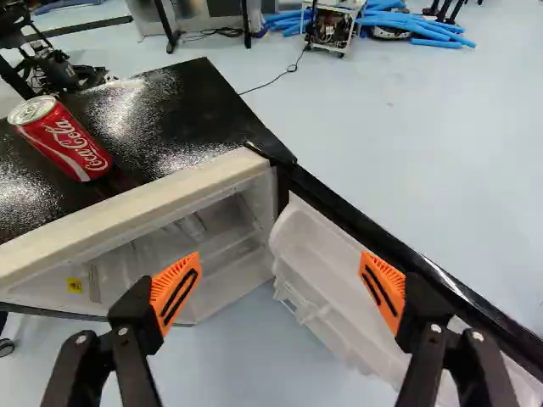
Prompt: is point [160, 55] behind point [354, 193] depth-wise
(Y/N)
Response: Y

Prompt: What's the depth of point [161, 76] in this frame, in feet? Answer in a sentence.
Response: Measured from the camera, point [161, 76] is 1.5 ft away.

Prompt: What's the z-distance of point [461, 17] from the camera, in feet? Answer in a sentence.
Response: The estimated depth of point [461, 17] from the camera is 9.7 ft.

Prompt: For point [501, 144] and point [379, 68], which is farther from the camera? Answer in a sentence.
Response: Of point [501, 144] and point [379, 68], the more distant from the viewpoint is point [379, 68].

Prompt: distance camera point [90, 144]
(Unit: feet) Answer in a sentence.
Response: The camera sees point [90, 144] at a depth of 0.9 ft.

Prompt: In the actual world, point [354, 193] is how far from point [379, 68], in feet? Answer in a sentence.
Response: The actual distance between point [354, 193] and point [379, 68] is close to 5.7 ft.

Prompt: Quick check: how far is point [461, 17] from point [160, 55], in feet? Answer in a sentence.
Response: In the real scene, point [461, 17] and point [160, 55] are separated by 14.5 ft, point to point.

